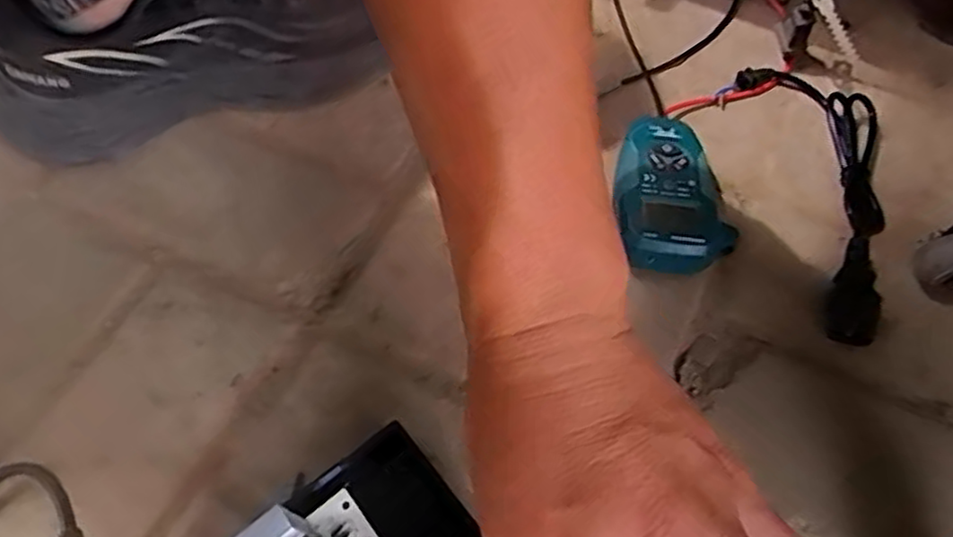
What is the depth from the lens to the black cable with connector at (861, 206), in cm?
45.0
